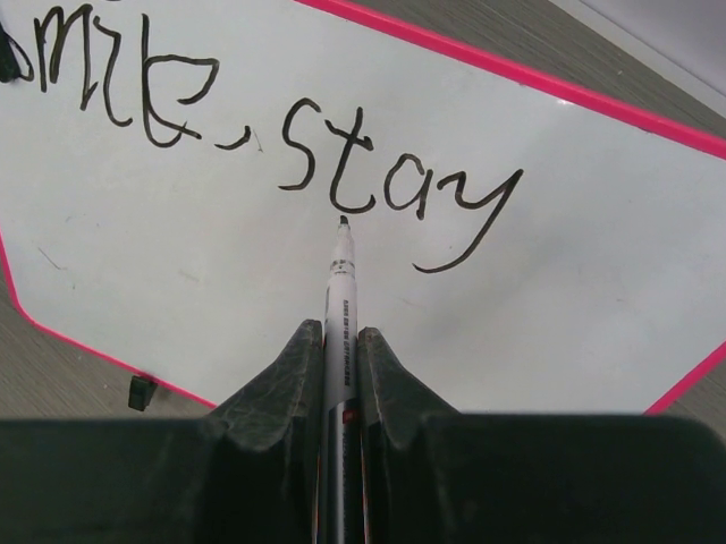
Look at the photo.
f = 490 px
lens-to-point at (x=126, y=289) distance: 31.8cm
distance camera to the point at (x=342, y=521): 8.8cm
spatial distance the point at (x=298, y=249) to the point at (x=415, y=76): 10.7cm
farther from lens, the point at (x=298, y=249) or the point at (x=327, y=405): the point at (x=298, y=249)
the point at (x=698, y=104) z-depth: 44.1cm
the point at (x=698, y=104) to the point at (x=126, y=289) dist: 49.7cm
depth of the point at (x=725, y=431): 39.3cm
